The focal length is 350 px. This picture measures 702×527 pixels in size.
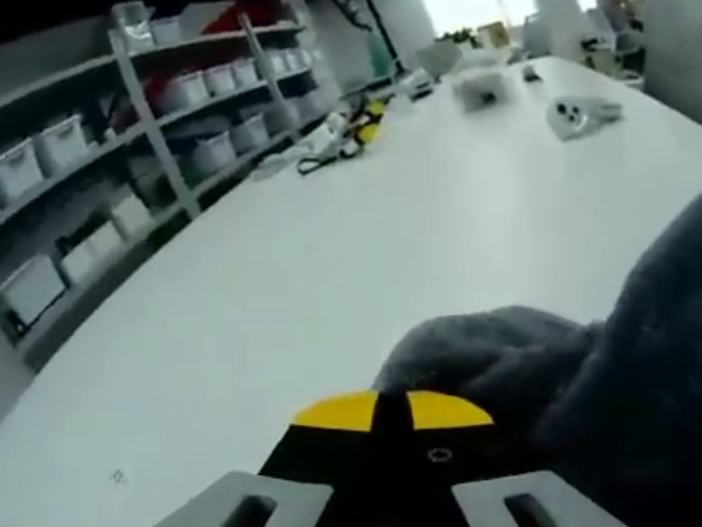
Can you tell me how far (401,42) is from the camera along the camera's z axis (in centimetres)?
468.9

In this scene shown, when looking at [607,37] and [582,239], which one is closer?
[582,239]

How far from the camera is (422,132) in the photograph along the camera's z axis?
2.431 feet

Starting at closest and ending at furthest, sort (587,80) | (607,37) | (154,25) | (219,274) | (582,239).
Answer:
(582,239)
(219,274)
(587,80)
(154,25)
(607,37)

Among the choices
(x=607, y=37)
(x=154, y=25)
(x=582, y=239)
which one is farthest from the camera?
(x=607, y=37)

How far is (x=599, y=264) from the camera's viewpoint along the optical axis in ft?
0.69

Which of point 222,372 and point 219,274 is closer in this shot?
point 222,372

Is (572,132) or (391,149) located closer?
(572,132)

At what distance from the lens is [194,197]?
216.6cm

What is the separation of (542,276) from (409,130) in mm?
666

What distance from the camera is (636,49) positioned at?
2313 millimetres

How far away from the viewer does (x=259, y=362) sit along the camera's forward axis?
295 mm

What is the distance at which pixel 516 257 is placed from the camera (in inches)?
10.46

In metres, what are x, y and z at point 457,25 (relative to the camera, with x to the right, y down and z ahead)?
(1.529, -3.524, 4.225)

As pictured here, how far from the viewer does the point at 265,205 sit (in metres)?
0.75

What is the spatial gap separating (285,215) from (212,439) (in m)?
0.45

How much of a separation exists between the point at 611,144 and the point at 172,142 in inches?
125.77

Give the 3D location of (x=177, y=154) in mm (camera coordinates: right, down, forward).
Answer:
(-1564, -928, 2773)

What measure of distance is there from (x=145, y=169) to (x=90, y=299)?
3.652 ft

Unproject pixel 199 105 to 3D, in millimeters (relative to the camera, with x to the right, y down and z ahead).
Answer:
(-1146, -1123, 2251)

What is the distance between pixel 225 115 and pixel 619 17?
4.41 meters

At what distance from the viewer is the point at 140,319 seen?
0.51 m

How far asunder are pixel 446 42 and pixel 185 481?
2905 millimetres
